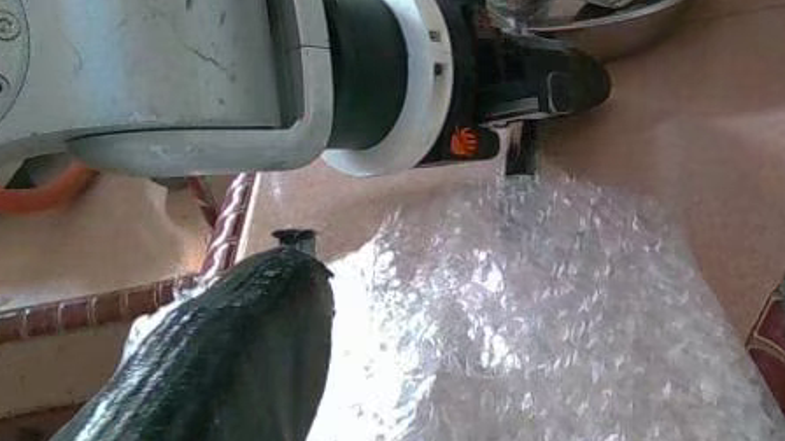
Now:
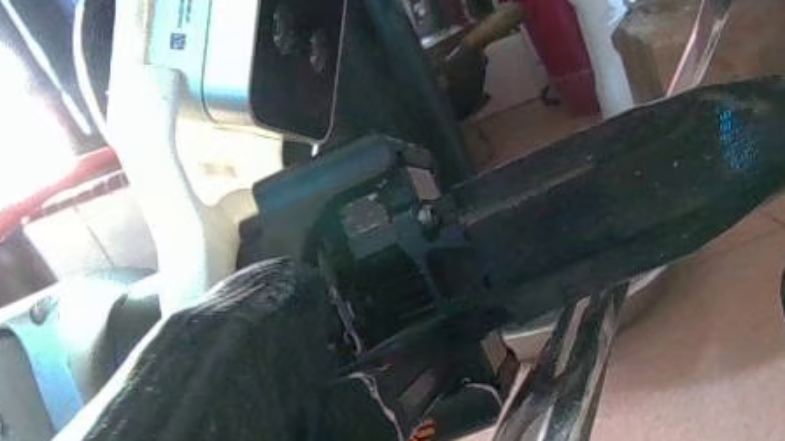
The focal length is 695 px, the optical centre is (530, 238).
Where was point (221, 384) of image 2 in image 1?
on the gripper
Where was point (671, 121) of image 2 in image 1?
moved
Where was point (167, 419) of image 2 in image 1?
on the gripper
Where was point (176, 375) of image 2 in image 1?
on the gripper
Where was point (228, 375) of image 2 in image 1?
on the gripper
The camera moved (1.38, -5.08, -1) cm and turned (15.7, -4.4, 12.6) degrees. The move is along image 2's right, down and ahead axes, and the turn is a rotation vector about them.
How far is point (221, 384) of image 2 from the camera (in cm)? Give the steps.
Match in image 1: it moves with the camera, so can't triangulate
Estimated depth: about 6.6 cm
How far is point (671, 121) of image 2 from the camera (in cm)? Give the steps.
Match in image 1: it moved, so can't triangulate
Estimated depth: about 12.6 cm
